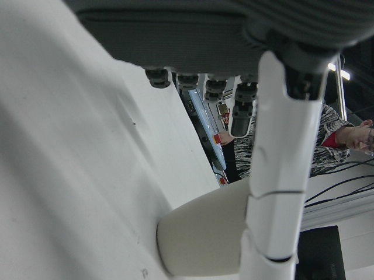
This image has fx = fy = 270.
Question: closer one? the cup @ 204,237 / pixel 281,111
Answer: pixel 281,111

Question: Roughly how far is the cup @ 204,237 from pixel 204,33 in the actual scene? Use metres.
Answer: 0.172

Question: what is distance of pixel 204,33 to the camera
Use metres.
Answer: 0.077

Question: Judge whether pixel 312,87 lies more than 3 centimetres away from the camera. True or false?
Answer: True

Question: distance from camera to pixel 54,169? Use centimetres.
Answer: 14.3

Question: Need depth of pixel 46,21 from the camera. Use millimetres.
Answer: 182

